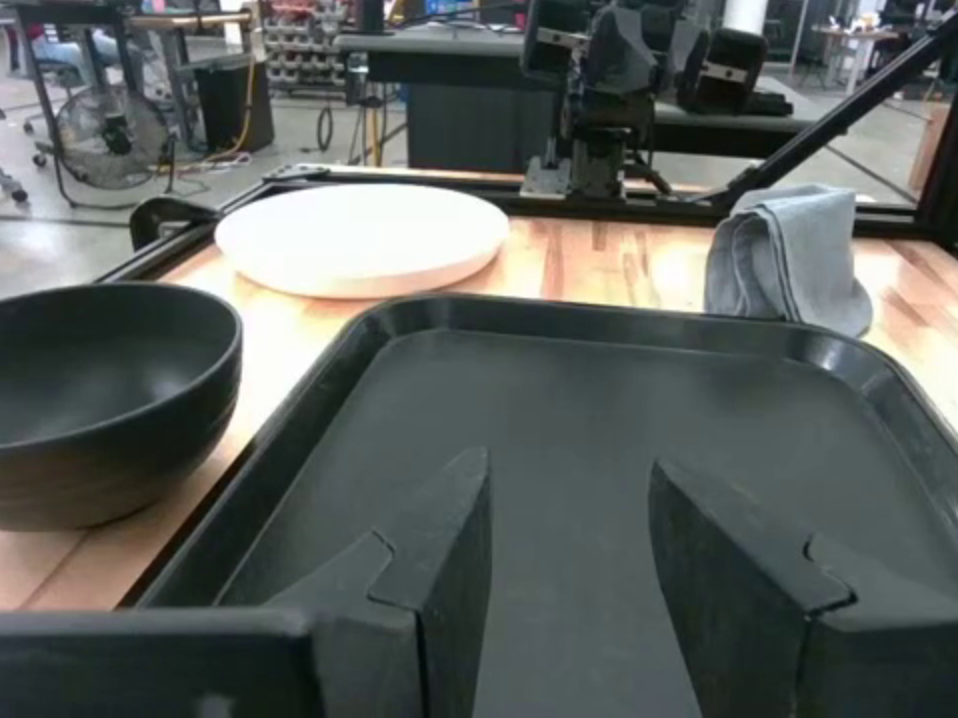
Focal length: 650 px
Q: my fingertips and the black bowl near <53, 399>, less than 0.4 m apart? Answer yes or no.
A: yes
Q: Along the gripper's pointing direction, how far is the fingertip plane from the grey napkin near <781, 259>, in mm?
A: 378
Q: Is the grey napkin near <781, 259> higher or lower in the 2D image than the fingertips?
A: higher
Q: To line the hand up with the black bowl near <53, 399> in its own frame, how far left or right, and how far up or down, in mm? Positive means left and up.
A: 243, -72
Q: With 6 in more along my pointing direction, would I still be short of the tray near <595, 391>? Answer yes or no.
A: yes
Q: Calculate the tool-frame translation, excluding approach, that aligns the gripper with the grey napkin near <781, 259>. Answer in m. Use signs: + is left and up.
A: -0.185, -0.034
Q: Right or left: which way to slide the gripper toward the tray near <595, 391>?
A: right
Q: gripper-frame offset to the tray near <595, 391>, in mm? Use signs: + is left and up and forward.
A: -40, -99, 279
